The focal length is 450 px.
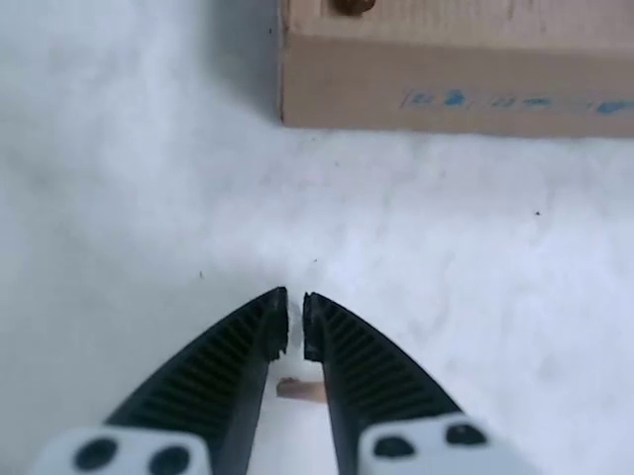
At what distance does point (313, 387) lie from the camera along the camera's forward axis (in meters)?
0.151

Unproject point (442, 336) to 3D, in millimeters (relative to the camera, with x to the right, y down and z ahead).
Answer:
(41, 36, 160)

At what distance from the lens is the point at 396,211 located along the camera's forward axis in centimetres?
16.4

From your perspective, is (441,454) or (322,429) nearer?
(441,454)

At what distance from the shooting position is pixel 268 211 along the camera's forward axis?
0.522ft

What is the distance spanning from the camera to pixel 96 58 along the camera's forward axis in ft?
0.522

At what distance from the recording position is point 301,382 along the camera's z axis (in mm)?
151

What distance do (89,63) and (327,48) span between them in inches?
3.95

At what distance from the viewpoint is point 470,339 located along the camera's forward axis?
16.1 cm

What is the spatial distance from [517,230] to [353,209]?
0.205 ft

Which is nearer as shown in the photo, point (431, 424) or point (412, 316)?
point (431, 424)

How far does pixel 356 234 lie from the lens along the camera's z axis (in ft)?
0.530

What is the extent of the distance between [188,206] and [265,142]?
3.5cm

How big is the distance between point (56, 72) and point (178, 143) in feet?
0.161

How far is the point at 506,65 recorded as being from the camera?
0.375 ft

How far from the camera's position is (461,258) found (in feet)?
0.540

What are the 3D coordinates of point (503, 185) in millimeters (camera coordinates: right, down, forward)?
(67, -20, 170)

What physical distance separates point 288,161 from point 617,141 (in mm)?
130

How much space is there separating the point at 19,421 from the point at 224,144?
11.1 cm

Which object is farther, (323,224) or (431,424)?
(323,224)

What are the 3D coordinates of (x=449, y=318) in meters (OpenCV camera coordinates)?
(0.044, 0.029, 0.161)
